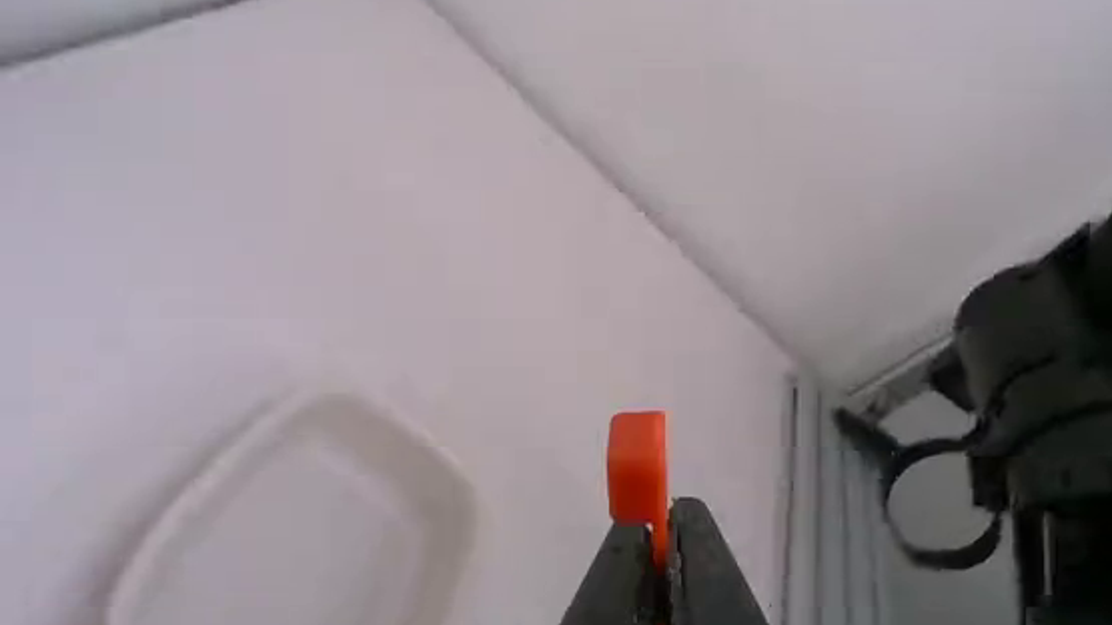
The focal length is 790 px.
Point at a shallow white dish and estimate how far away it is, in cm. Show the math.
Location: (277, 605)
Edge pixels: (131, 563), (463, 563)
Span in the image = 463 - 131 = 332 px
True span ≈ 17.3 cm
Depth = focal length * true span / span in the image = 790 * 17.3 / 332 = 41.2 cm
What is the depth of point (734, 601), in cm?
6.9
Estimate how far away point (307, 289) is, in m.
0.525
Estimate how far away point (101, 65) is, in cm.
51.5
